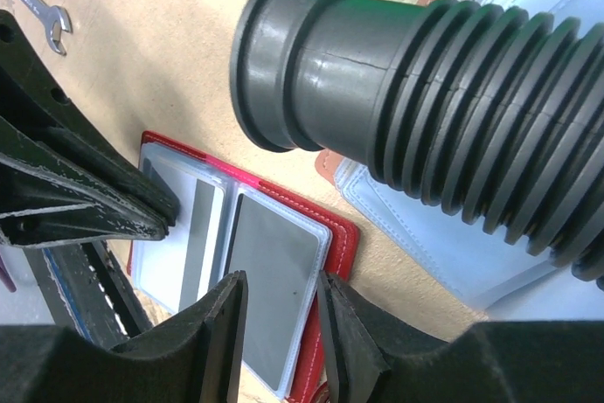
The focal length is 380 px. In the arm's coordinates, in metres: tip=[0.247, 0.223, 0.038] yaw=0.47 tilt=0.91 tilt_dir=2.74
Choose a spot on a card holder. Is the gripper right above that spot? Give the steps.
Card holder: pixel (340, 237)
Spot straight below the gripper: (314, 277)
Offset right in the picture ≈ 0.010 m
Offset up in the picture ≈ 0.018 m
Picture right, in the arm's axes = (cos(yaw), sin(yaw)) = (cos(0.47), sin(0.47)) = (0.892, 0.453)
Picture up, in the arm's axes = (-sin(yaw), cos(yaw)) = (-0.453, 0.892)
Move = offset right × picture right + offset up × picture up = 0.010 × (0.892, 0.453) + 0.018 × (-0.453, 0.892) = (0.001, 0.021) m
Target = tip + move = (0.247, 0.223) + (0.001, 0.021) = (0.248, 0.244) m
Distance to move = √(0.001² + 0.021²) = 0.021 m
Lined up (within 0.02 m)? 0.021 ≥ 0.02, so no
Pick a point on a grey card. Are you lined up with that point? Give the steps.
Grey card: pixel (273, 281)
Spot straight below the gripper: (314, 277)
Offset right in the picture ≈ -0.024 m
Offset up in the picture ≈ -0.006 m
Picture right, in the arm's axes = (cos(yaw), sin(yaw)) = (cos(0.47), sin(0.47)) = (0.892, 0.453)
Picture up, in the arm's axes = (-sin(yaw), cos(yaw)) = (-0.453, 0.892)
Move = offset right × picture right + offset up × picture up = -0.024 × (0.892, 0.453) + (-0.006) × (-0.453, 0.892) = (-0.019, -0.016) m
Target = tip + move = (0.247, 0.223) + (-0.019, -0.016) = (0.228, 0.207) m
Distance to move = √((-0.019)² + (-0.016)²) = 0.025 m
Lined up (within 0.02 m)? 0.025 ≥ 0.02, so no
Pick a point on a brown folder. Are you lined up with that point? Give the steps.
Brown folder: pixel (329, 164)
Spot straight below the gripper: (314, 277)
Offset right in the picture ≈ 0.006 m
Offset up in the picture ≈ 0.049 m
Picture right, in the arm's axes = (cos(yaw), sin(yaw)) = (cos(0.47), sin(0.47)) = (0.892, 0.453)
Picture up, in the arm's axes = (-sin(yaw), cos(yaw)) = (-0.453, 0.892)
Move = offset right × picture right + offset up × picture up = 0.006 × (0.892, 0.453) + 0.049 × (-0.453, 0.892) = (-0.017, 0.046) m
Target = tip + move = (0.247, 0.223) + (-0.017, 0.046) = (0.230, 0.269) m
Distance to move = √((-0.017)² + 0.046²) = 0.049 m
Lined up (within 0.02 m)? 0.049 ≥ 0.02, so no
